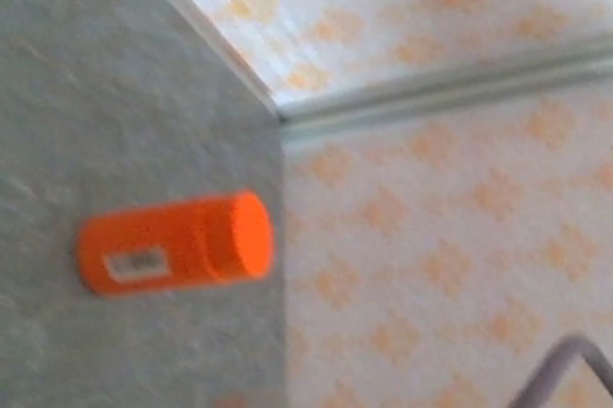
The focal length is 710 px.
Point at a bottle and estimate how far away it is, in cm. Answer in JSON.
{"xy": [176, 246], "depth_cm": 39.9}
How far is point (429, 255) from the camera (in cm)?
75.3
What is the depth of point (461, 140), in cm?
77.7
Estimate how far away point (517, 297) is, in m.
0.706
